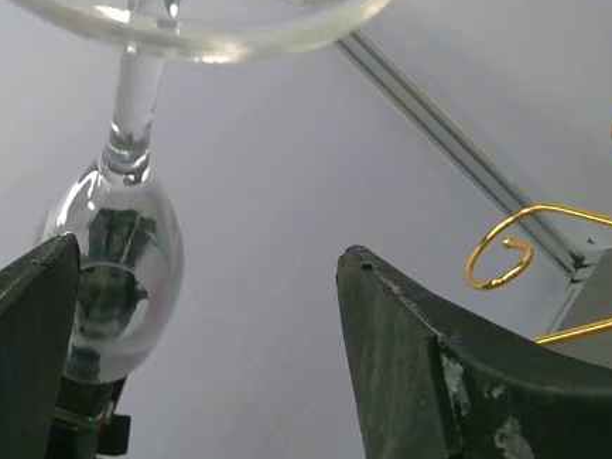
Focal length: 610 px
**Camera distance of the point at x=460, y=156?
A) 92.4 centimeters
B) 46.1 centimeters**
A

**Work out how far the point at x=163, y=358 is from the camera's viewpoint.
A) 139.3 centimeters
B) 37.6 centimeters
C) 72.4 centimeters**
C

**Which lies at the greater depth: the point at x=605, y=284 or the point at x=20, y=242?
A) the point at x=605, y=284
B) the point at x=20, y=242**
A

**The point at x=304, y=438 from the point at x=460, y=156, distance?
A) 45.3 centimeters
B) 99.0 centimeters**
A

